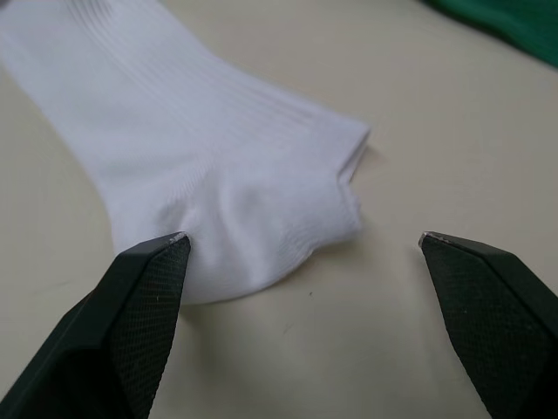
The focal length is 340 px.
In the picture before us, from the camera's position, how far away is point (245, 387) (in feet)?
0.310

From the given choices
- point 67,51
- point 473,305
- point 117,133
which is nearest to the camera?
point 473,305

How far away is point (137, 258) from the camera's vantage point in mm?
72

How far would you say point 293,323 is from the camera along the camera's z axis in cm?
10.4

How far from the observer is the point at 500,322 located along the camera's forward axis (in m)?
0.066

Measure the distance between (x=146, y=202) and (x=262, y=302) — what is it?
0.165ft

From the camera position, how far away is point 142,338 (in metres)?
0.066

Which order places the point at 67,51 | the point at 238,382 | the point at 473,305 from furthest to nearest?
the point at 67,51, the point at 238,382, the point at 473,305

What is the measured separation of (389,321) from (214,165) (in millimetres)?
77

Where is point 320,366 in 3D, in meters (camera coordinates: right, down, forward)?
(0.012, 0.047, 0.099)

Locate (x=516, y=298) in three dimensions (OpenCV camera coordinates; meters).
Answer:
(0.044, 0.017, 0.062)

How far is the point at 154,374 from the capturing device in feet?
0.235

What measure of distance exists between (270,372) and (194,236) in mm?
45

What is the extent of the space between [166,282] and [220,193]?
0.126ft

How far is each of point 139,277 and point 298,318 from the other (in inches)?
2.16

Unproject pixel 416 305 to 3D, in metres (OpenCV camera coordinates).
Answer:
(0.043, 0.031, 0.106)

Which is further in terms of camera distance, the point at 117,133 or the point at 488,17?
the point at 488,17

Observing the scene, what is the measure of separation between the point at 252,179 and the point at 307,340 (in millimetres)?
54

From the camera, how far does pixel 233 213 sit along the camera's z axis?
0.351ft

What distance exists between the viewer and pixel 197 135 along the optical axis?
0.143 meters

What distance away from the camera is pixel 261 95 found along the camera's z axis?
0.512ft

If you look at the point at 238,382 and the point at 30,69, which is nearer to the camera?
the point at 238,382

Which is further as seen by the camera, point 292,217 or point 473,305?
point 292,217
